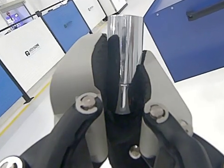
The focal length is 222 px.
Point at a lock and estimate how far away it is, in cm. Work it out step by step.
Position in the image: (126, 32)
Edge pixels: (122, 114), (125, 14)
Size in the image = sqrt((125 - 122)^2 + (114 - 14)^2) = 100 px
Actual size ≈ 5.1 cm
Depth = focal length * actual size / size in the image = 222 * 5.1 / 100 = 11.3 cm
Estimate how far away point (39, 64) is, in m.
4.037
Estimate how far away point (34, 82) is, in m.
3.838
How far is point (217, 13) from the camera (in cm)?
63.3
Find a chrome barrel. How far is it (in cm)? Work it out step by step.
Position in the image: (126, 68)
Edge pixels: (124, 14), (124, 113)
Size in the image = 113 - 14 = 99 px
Actual size ≈ 5.1 cm
Depth = focal length * actual size / size in the image = 222 * 5.1 / 99 = 11.4 cm
